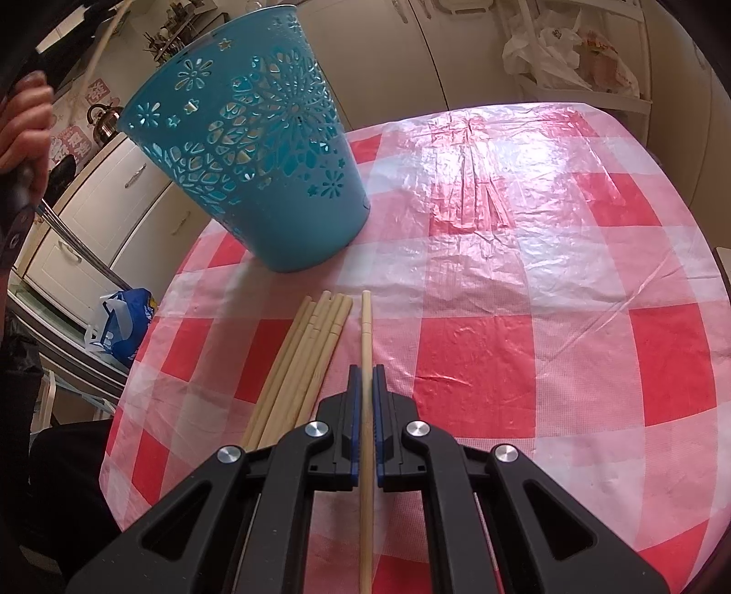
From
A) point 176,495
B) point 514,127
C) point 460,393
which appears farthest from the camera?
point 514,127

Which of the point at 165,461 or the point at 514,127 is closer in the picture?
the point at 165,461

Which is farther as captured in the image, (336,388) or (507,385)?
(336,388)

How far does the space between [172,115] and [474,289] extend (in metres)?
0.171

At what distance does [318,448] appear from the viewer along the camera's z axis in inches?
2.93

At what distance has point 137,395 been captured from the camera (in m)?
0.197

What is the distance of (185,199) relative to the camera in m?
1.048

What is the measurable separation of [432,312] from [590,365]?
8.2 cm

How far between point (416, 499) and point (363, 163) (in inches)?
10.46

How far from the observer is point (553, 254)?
12.5 cm

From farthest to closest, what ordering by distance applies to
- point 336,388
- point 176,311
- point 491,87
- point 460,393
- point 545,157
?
point 491,87 > point 176,311 > point 545,157 > point 336,388 > point 460,393

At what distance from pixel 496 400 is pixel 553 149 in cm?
20.2

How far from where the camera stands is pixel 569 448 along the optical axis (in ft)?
0.259

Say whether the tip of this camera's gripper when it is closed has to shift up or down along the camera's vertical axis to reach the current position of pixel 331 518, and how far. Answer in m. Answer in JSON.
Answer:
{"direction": "down", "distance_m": 0.059}

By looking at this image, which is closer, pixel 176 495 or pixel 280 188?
pixel 176 495

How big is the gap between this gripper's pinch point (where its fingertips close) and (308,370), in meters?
0.036

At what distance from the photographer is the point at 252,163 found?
0.391 ft

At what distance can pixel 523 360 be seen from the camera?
10.8 cm

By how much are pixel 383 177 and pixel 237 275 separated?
15.1cm

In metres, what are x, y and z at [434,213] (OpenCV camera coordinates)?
(0.044, -0.061, 0.175)

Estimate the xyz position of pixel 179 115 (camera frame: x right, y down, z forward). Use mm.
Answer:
(-85, -86, 83)

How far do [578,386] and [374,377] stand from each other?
0.090 metres

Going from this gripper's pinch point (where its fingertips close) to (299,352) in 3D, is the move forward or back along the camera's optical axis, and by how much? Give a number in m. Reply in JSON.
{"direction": "forward", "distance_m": 0.024}

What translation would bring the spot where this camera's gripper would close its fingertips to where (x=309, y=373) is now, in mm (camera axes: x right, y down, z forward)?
(-32, -1, 15)

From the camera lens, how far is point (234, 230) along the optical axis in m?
0.164

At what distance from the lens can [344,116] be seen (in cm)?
88.5

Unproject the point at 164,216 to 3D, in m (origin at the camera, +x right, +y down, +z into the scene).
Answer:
(-0.900, -0.399, 0.963)
